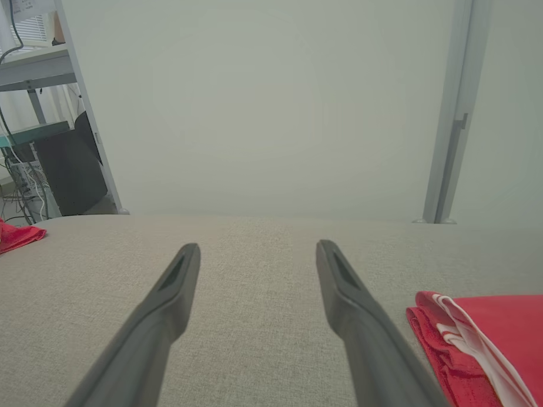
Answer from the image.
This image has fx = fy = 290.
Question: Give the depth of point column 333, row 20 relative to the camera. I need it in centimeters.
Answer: About 68 cm

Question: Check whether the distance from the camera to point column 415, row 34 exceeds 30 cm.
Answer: Yes

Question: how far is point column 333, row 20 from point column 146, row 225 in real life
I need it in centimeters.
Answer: About 60 cm

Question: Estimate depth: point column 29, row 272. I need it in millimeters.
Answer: About 403 mm

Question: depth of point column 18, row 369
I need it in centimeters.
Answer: About 25 cm

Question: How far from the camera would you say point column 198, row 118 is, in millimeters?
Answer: About 834 mm

